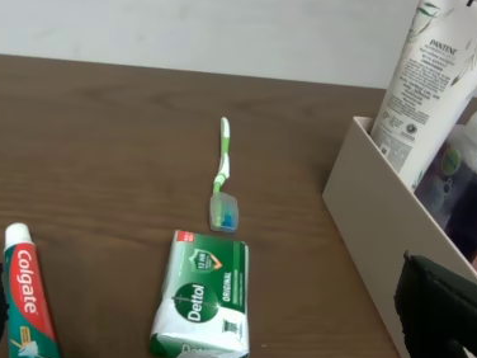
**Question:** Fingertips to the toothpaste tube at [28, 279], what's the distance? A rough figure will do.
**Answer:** 20 centimeters

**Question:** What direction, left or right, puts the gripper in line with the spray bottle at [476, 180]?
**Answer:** right

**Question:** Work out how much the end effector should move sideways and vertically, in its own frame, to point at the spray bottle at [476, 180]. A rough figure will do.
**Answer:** 21 centimeters right and 9 centimeters down

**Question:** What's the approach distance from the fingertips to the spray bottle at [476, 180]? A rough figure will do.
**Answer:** 18 centimeters

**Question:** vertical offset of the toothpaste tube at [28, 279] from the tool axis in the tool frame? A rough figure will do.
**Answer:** 12 centimeters down

